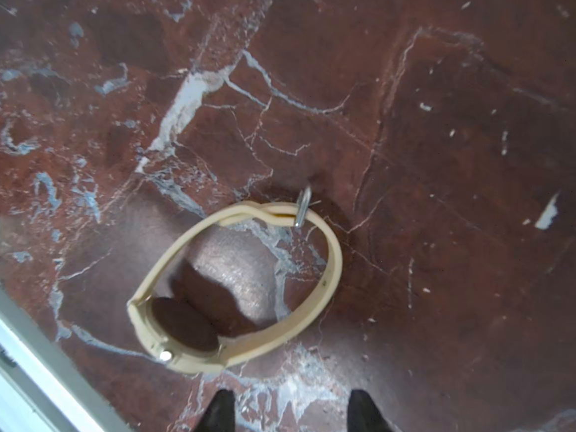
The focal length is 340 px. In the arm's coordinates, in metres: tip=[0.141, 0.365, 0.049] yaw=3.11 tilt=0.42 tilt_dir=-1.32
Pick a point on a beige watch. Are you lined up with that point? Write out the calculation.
Beige watch: pixel (198, 351)
Spot straight below the gripper: (303, 341)
Error right in the picture: about -0.034 m
Error up in the picture: about 0.005 m, ignoring height (the point only appears below the landing spot because of the viewpoint)
Picture right, in the arm's axes = (cos(yaw), sin(yaw)) = (cos(3.11), sin(3.11)) = (-1.000, 0.032)
Picture up, in the arm's axes = (-sin(yaw), cos(yaw)) = (-0.032, -1.000)
Move = error right * picture right + error up * picture up = -0.034 * (-1.000, 0.032) + 0.005 * (-0.032, -1.000) = (0.034, -0.006) m
New position = tip + move = (0.141, 0.365) + (0.034, -0.006) = (0.175, 0.359) m
Distance to move = sqrt(0.034^2 + (-0.006)^2) = 0.035 m
Lined up (within 0.02 m)? 0.035 >= 0.02, so no
